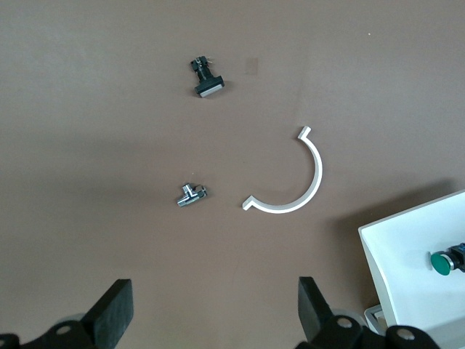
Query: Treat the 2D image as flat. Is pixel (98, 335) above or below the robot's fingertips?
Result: below
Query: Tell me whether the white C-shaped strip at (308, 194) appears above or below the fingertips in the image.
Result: above
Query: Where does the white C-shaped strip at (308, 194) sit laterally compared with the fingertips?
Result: 15.1 cm right
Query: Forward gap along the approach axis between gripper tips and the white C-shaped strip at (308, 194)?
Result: 37.8 cm
